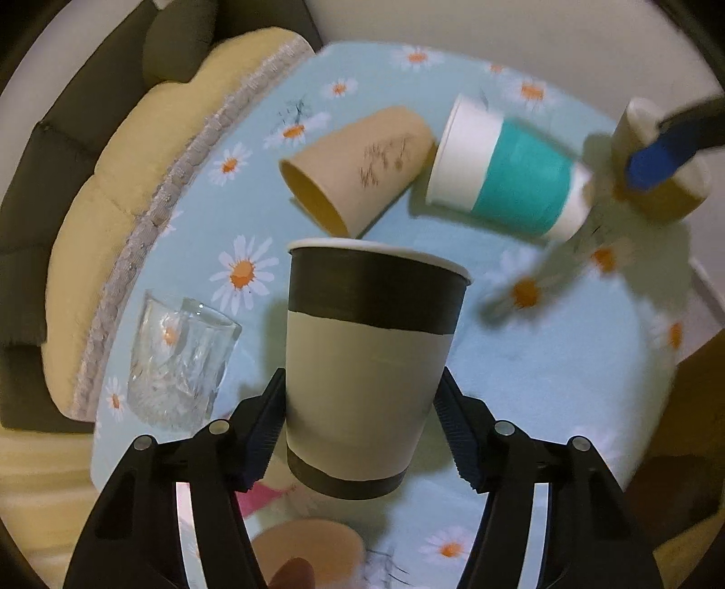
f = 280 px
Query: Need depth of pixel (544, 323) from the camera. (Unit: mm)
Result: Roughly 151 millimetres.
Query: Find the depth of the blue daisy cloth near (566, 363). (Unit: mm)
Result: Roughly 142 millimetres.
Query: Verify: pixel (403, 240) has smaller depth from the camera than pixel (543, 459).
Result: No.
